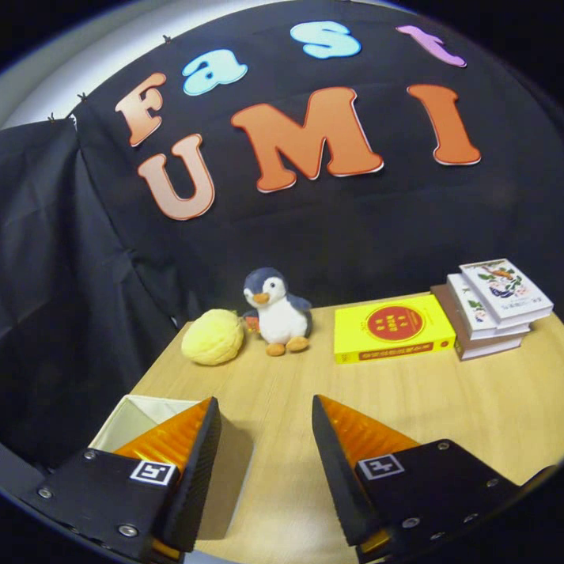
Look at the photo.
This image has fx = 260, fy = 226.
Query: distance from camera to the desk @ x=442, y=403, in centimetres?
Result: 33.4 centimetres
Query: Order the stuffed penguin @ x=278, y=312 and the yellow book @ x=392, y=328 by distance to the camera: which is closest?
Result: the yellow book
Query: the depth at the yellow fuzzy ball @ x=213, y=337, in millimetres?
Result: 612 millimetres
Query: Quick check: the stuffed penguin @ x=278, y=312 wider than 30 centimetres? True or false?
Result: false
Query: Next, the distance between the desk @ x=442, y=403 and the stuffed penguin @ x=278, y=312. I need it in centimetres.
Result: 41.9 centimetres
